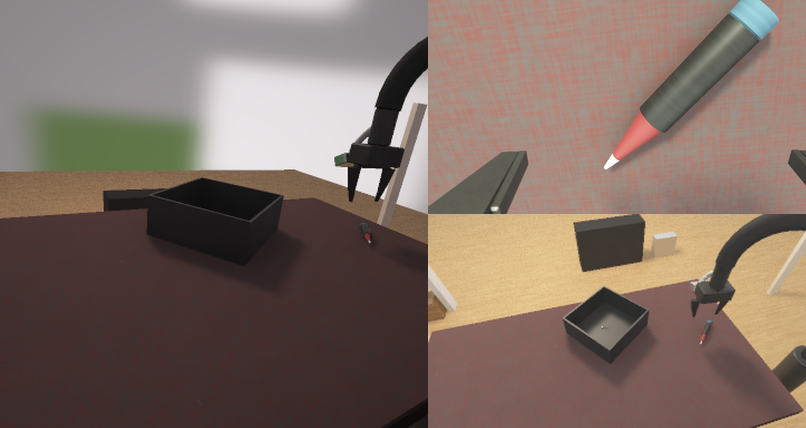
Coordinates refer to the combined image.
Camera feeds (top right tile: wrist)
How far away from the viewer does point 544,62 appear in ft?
0.52

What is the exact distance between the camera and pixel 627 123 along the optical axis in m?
0.17

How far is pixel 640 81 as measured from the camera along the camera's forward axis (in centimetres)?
16.2

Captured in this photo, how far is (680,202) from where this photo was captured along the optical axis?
0.20 metres

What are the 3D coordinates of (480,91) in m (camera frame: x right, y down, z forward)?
(-0.073, -0.008, 0.166)

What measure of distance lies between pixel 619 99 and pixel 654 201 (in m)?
0.08

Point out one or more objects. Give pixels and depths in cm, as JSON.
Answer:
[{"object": "marker", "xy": [698, 73], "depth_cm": 14.1}]

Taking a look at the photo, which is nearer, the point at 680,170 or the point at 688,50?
the point at 688,50

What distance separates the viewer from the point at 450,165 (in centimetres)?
18.9

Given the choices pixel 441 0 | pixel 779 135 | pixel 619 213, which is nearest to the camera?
pixel 441 0

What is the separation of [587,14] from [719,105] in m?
0.08

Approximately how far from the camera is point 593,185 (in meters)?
0.20

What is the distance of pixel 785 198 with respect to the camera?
198mm

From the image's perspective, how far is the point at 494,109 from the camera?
17.1 centimetres

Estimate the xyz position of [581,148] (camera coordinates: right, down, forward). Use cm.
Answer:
(-2.1, 2.4, 18.2)

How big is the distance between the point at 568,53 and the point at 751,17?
85 millimetres

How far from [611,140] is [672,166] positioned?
0.04m

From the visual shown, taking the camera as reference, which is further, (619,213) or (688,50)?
(619,213)
